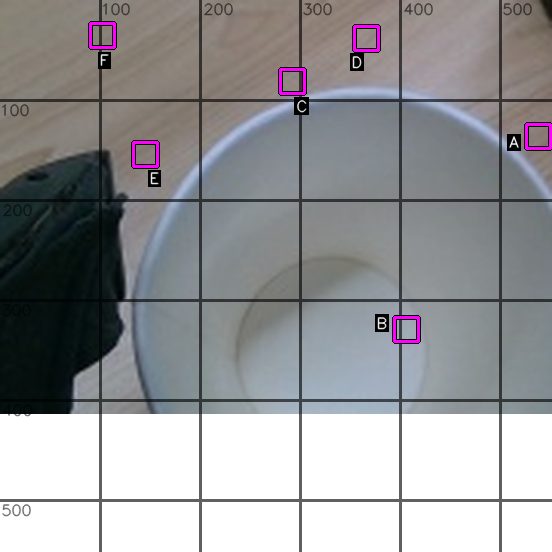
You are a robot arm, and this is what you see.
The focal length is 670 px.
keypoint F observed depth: 0.23 metres
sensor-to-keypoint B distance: 0.19 metres
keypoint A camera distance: 0.21 metres
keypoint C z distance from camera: 0.22 metres
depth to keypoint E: 0.21 metres
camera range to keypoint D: 0.22 metres
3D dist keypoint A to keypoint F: 0.15 metres
